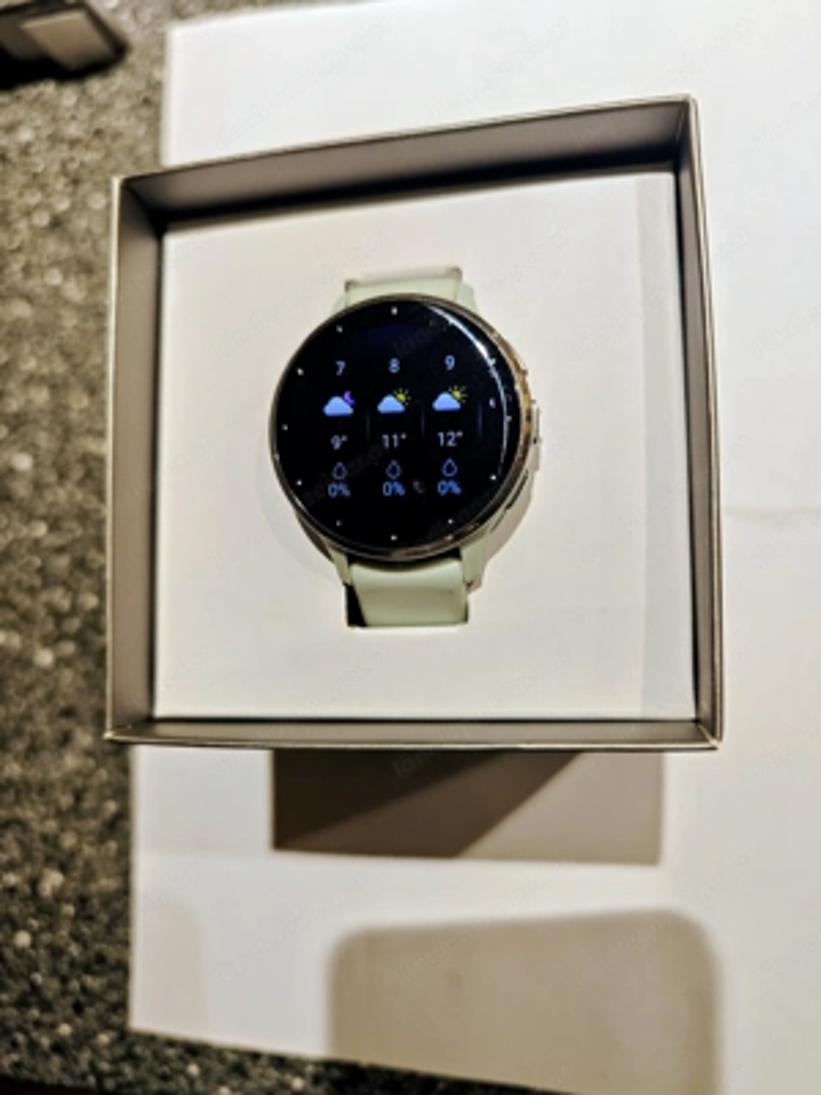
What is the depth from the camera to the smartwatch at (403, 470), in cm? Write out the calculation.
Edges: (406, 274), (403, 626)
True span parallel to the image plane: about 6.4 cm
Span in the image = sqrt((406 - 403)^2 + (626 - 274)^2) = 352 px
Focal length: about 730 px
Distance from the camera = focal length * true span / span in the image = 730 * 6.4 / 352 = 13.3 cm
